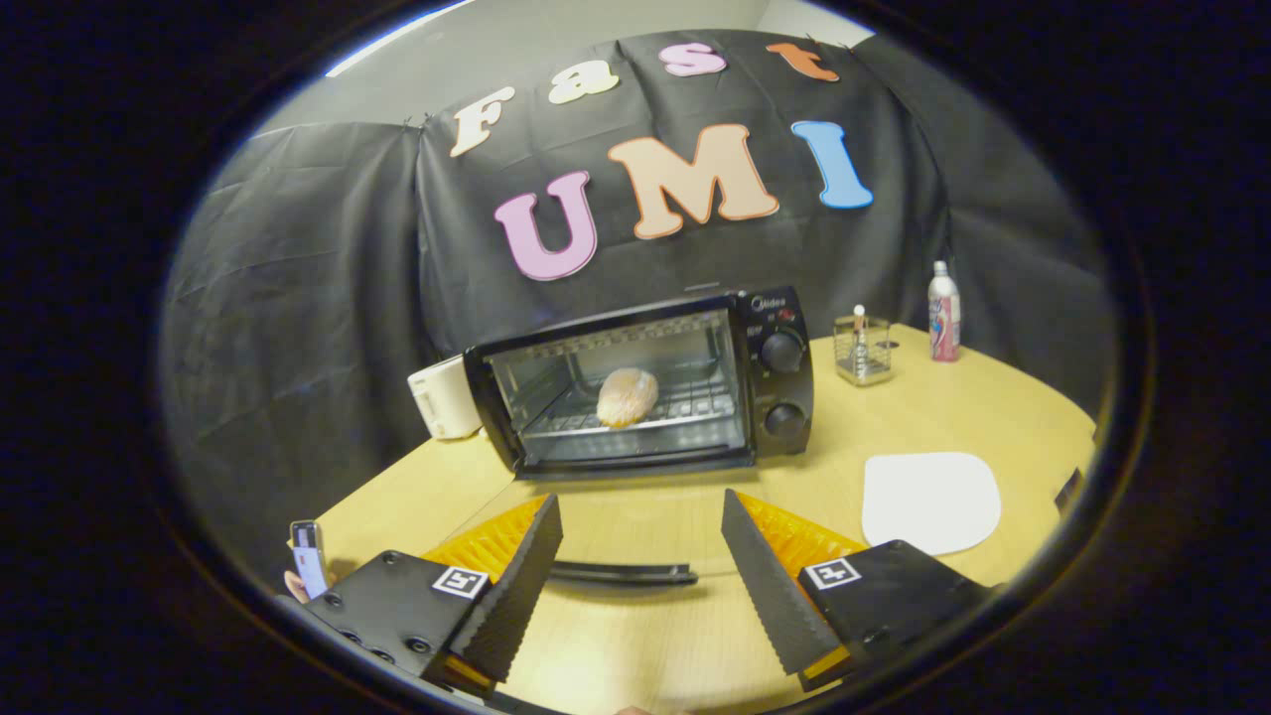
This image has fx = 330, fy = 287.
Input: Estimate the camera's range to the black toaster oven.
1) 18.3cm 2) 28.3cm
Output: 2)
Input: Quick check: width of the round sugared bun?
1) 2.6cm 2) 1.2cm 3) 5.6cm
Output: 3)
